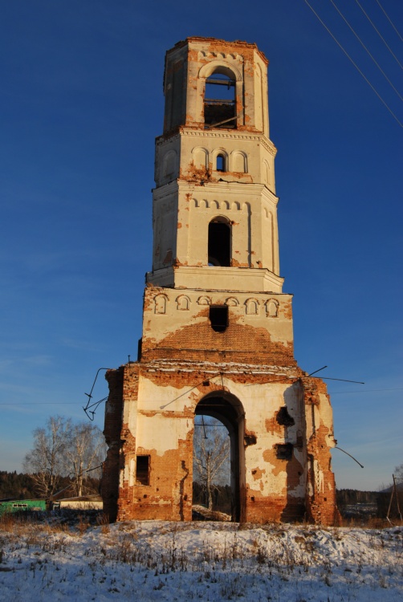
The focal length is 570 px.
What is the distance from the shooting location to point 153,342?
1636 centimetres

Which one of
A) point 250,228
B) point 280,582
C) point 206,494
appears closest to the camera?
point 280,582

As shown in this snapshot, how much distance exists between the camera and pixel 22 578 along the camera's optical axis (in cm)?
895

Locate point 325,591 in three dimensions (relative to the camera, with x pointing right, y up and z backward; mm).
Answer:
(1955, -4587, -8930)

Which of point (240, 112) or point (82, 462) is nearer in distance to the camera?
point (240, 112)

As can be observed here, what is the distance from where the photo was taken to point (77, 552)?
36.1ft

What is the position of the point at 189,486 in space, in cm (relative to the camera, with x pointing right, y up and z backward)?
(-30, -482, -1470)

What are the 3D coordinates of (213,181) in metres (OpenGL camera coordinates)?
(0.38, 3.94, -18.61)

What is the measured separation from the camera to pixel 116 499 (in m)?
14.5

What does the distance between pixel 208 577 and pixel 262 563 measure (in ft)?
4.65

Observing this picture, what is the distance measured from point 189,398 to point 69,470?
29.5 meters

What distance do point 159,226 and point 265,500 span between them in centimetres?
906

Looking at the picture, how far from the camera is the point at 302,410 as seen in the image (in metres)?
15.7

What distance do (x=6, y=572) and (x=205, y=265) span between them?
10.5m

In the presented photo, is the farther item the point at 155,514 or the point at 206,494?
the point at 206,494

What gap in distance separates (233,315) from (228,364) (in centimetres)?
165

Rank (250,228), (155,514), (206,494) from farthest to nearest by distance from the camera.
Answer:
1. (206,494)
2. (250,228)
3. (155,514)

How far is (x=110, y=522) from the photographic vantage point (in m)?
14.4

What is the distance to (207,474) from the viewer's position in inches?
1366

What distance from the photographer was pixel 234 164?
62.6 ft

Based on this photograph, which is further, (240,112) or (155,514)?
(240,112)

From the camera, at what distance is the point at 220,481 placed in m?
40.5

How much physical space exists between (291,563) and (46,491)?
31.9 m
